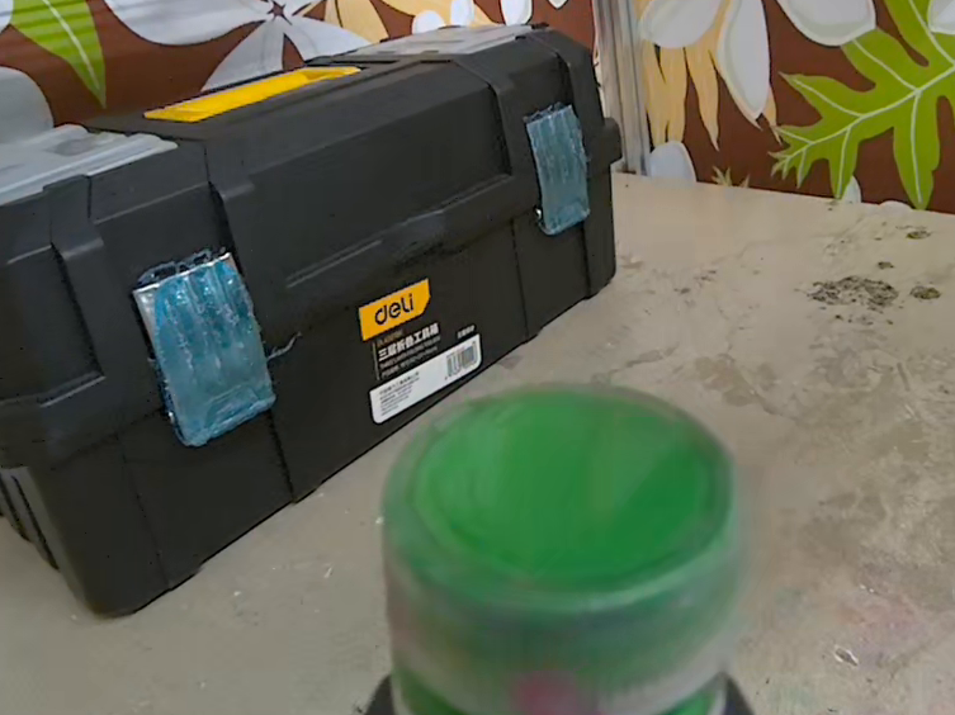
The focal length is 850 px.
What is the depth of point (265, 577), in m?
0.403
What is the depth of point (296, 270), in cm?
42.1
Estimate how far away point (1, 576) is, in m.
0.434
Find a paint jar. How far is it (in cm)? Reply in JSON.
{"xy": [561, 495], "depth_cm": 7.4}
